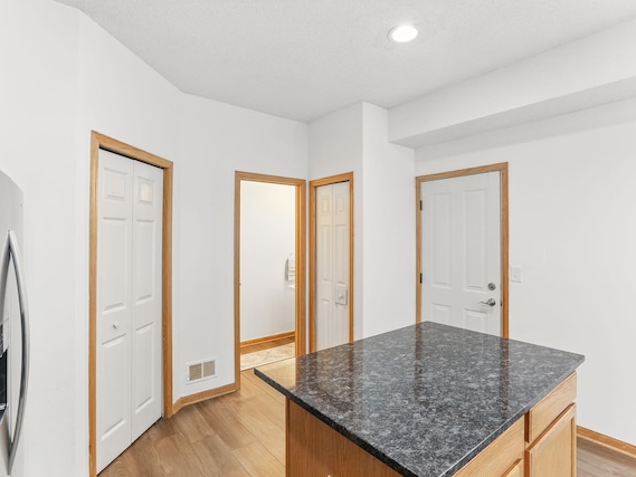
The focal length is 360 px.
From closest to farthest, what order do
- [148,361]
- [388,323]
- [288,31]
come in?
1. [288,31]
2. [148,361]
3. [388,323]

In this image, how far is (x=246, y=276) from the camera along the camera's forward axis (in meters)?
4.82

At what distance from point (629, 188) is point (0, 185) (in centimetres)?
325

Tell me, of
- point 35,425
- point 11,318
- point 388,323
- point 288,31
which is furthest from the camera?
point 388,323

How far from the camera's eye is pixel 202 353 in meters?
3.21

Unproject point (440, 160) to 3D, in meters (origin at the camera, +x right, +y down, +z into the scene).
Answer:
(1.17, -0.74, 3.43)

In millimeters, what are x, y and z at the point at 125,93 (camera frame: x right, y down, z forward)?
(-1237, -937, 2380)

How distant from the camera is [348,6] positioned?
1.91m

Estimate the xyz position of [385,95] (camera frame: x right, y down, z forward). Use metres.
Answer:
(0.57, -1.22, 3.09)

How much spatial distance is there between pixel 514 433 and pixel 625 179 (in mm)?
2078

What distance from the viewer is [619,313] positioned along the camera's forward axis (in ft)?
7.80

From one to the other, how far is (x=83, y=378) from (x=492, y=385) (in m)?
2.07

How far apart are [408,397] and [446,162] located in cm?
265

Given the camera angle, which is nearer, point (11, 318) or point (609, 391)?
point (11, 318)

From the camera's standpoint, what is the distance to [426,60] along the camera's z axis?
2483mm

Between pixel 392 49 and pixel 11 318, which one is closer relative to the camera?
pixel 11 318

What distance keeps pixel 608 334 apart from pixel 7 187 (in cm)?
336

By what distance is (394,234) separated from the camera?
3.48 m

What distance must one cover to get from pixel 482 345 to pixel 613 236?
4.71 ft

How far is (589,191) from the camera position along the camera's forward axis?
8.23 ft

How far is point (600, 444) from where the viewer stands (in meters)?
2.44

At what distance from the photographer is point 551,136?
2.69 meters
